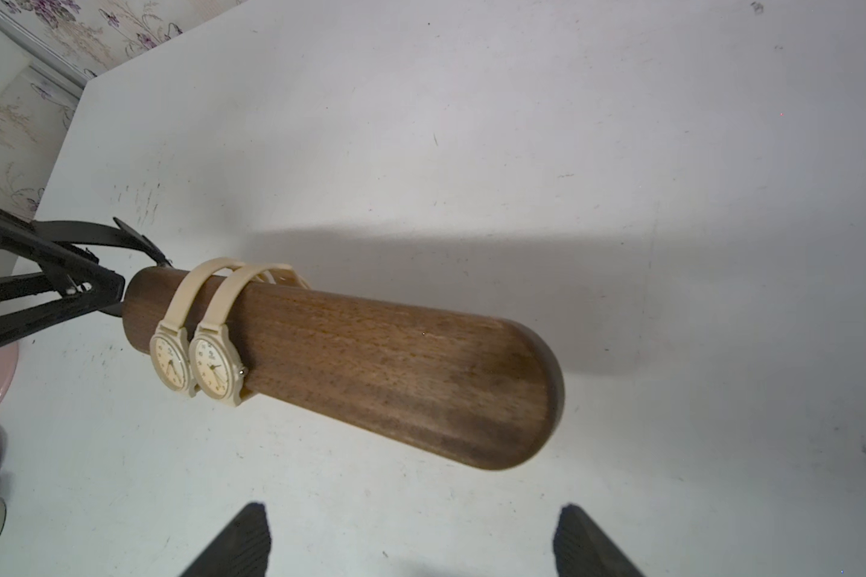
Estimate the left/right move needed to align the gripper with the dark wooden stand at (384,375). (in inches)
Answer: 0.3 inches left
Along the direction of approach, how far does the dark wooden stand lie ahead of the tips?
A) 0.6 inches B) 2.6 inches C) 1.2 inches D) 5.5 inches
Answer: B
